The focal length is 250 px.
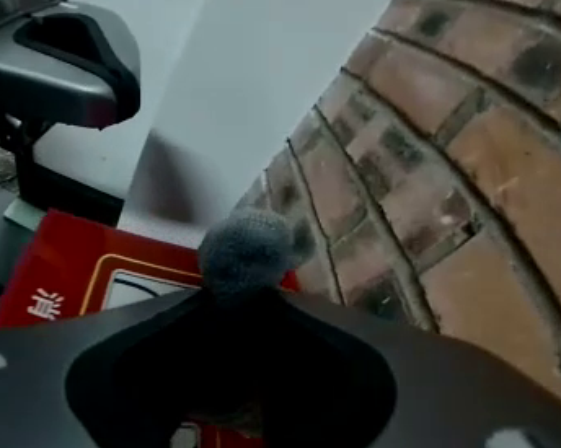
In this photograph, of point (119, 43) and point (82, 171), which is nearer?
point (119, 43)

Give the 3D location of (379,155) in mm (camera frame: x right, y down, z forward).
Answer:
(82, -53, 194)

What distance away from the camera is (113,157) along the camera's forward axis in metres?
0.491

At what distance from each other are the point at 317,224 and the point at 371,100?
0.129m

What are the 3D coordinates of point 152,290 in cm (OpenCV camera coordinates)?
(-7.6, 4.3, 13.9)

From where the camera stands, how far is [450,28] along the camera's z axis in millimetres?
143

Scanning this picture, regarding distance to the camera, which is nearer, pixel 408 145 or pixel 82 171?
pixel 408 145

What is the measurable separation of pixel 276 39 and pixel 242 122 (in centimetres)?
11.8

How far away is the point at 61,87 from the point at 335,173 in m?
0.222

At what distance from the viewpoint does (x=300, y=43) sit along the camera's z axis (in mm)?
243

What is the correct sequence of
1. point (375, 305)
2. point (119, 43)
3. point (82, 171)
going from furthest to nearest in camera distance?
point (82, 171)
point (375, 305)
point (119, 43)

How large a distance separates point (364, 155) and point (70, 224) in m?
0.230

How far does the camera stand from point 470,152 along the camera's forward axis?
132 mm

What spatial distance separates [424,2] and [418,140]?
149 mm

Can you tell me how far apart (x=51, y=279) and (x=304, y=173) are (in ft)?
0.823

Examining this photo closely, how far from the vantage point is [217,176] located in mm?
376

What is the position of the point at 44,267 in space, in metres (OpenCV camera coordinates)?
(-0.128, 0.032, 0.103)

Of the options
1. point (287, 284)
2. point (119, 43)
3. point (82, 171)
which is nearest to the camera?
point (119, 43)

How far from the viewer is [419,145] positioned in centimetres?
16.3

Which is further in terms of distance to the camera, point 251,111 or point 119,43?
point 251,111

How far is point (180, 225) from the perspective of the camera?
0.450 meters

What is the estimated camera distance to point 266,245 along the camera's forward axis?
10.8cm

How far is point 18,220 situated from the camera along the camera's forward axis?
48.8cm
